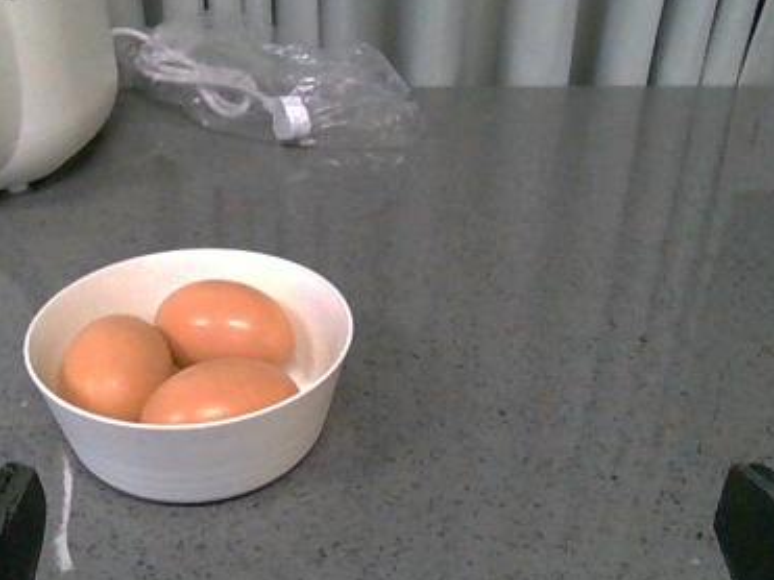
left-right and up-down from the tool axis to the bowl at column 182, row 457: left by 4 centimetres; down by 10 centimetres
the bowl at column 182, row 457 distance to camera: 26 centimetres
